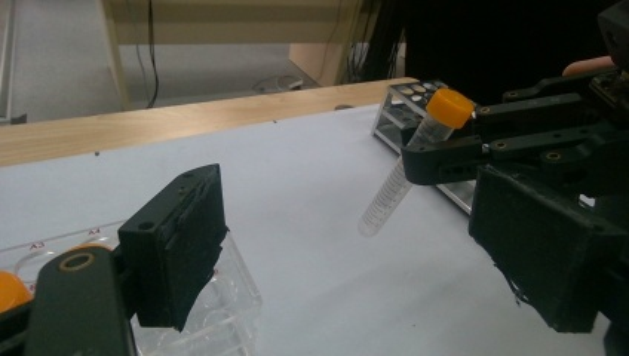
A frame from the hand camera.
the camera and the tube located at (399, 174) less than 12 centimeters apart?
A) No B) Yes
A
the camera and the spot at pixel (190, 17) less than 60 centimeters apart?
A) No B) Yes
A
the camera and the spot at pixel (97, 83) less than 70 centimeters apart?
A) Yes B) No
B
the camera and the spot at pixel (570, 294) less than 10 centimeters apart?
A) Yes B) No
A
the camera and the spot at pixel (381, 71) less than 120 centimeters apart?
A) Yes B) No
B
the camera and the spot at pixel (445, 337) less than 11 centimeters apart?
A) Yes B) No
B
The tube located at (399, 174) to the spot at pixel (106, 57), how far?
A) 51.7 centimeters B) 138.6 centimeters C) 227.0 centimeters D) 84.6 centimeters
C
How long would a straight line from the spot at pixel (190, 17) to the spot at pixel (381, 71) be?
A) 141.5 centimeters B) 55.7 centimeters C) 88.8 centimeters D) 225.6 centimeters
C
